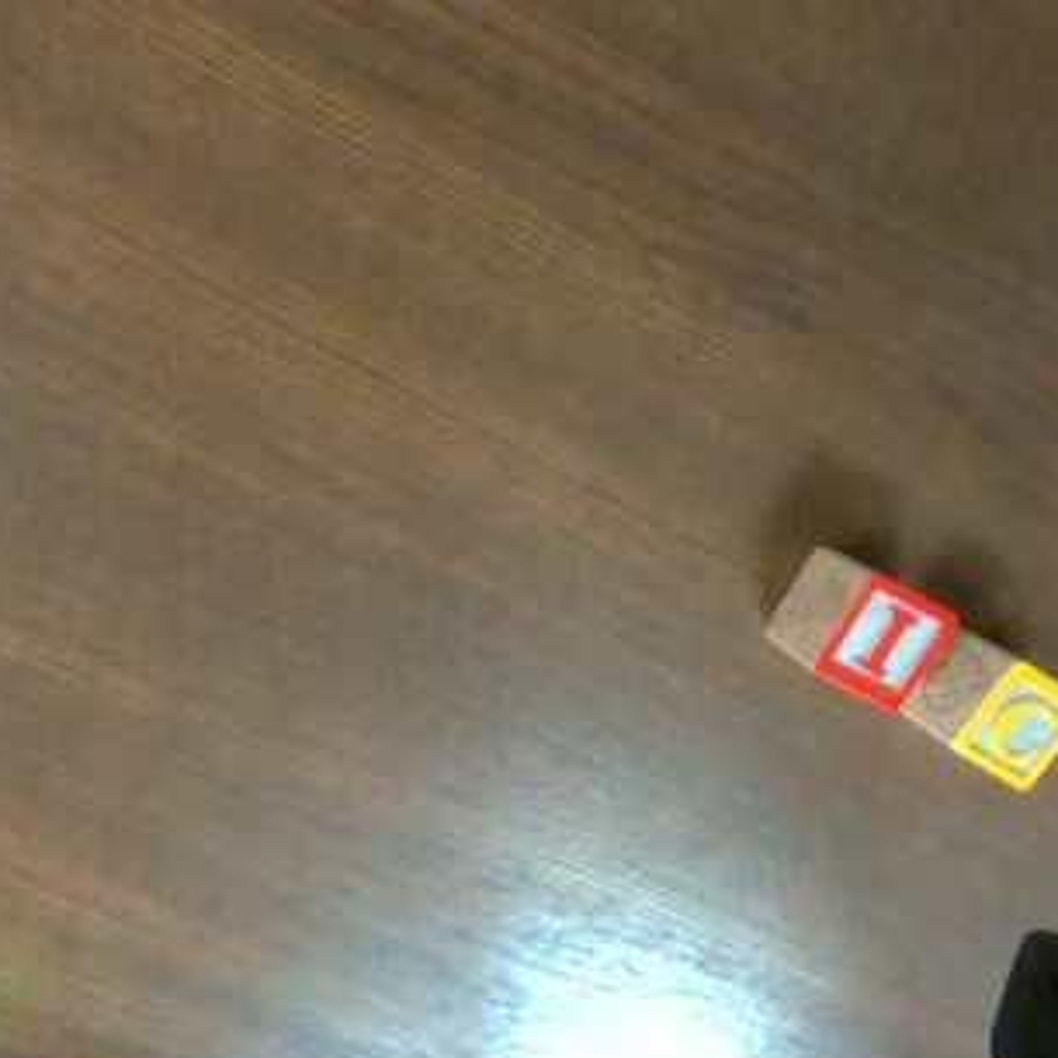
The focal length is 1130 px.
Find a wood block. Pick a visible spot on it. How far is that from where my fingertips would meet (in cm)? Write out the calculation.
Where the fingertips would meet: at (360, 1025), depth ≈ 9.5 cm
Wood block: at (990, 705), depth ≈ 29.7 cm
Ahead = object depth − fingertip depth = 29.7 − 9.5 = 20.2 cm
Right of the fingertips ≈ 16.4 cm
Down from the fingertips ≈ -1.3 cm
Straight-line distance = √(ahead² + right² + down²) = √(20.2² + 16.4² + (-1.3)²) = 26.1 cm
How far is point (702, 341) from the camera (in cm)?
29.5
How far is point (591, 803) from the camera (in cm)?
33.5
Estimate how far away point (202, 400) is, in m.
0.287
